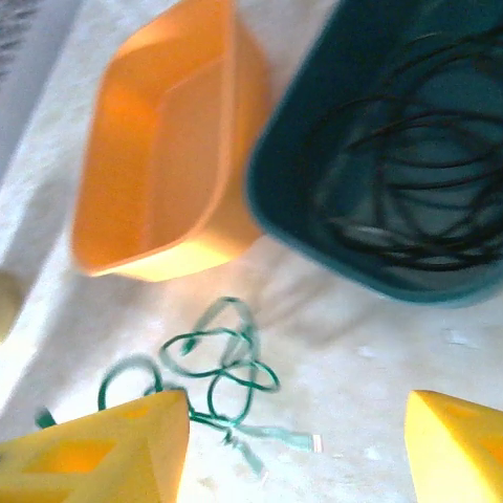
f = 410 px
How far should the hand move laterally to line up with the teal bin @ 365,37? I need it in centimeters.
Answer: 4.7 centimeters right
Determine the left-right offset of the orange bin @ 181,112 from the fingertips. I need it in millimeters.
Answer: 112 millimeters left
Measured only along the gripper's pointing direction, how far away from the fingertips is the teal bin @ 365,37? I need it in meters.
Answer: About 0.237 meters
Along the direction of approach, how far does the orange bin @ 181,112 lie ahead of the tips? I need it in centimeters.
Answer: About 36.3 centimeters
